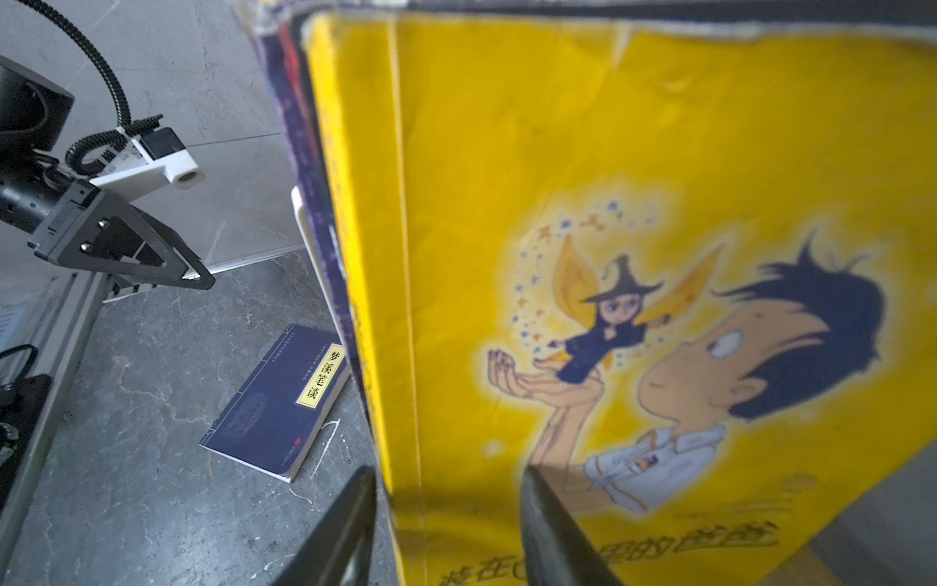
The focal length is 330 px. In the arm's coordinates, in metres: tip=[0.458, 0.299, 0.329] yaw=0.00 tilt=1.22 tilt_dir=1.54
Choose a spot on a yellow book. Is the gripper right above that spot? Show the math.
Yellow book: at (636, 212)
Going straight down, the gripper lands at: (443, 482)
Gap right in the image ≈ 0.030 m
Gap up in the image ≈ 0.021 m
Image right, in the arm's axes = (cos(yaw), sin(yaw)) = (cos(0.00), sin(0.00)) = (1.000, 0.000)
Image up, in the arm's axes = (-sin(yaw), cos(yaw)) = (0.000, 1.000)
Move = gap right × image right + gap up × image up = 0.030 × (1.000, 0.000) + 0.021 × (0.000, 1.000) = (0.030, 0.021) m
Goal = tip + move = (0.458, 0.299) + (0.030, 0.021) = (0.488, 0.320) m
Length of the move = √(0.030² + 0.021²) = 0.037 m
Lined up (within 0.02 m)? 0.037 ≥ 0.02, so no
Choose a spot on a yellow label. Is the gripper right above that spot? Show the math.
Yellow label: at (330, 363)
Going straight down, the gripper lands at: (443, 482)
Gap right in the image ≈ -0.141 m
Gap up in the image ≈ 0.228 m
Image right, in the arm's axes = (cos(yaw), sin(yaw)) = (cos(0.00), sin(0.00)) = (1.000, 0.000)
Image up, in the arm's axes = (-sin(yaw), cos(yaw)) = (0.000, 1.000)
Move = gap right × image right + gap up × image up = -0.141 × (1.000, 0.000) + 0.228 × (0.000, 1.000) = (-0.141, 0.228) m
Goal = tip + move = (0.458, 0.299) + (-0.141, 0.228) = (0.317, 0.527) m
Length of the move = √((-0.141)² + 0.228²) = 0.268 m
Lined up (within 0.02 m)? 0.268 ≥ 0.02, so no
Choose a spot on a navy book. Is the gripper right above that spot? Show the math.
Navy book: at (271, 420)
Going straight down, the gripper lands at: (443, 482)
Gap right in the image ≈ -0.197 m
Gap up in the image ≈ 0.152 m
Image right, in the arm's axes = (cos(yaw), sin(yaw)) = (cos(0.00), sin(0.00)) = (1.000, 0.000)
Image up, in the arm's axes = (-sin(yaw), cos(yaw)) = (0.000, 1.000)
Move = gap right × image right + gap up × image up = -0.197 × (1.000, 0.000) + 0.152 × (0.000, 1.000) = (-0.197, 0.152) m
Goal = tip + move = (0.458, 0.299) + (-0.197, 0.152) = (0.261, 0.451) m
Length of the move = √((-0.197)² + 0.152²) = 0.249 m
Lined up (within 0.02 m)? 0.249 ≥ 0.02, so no
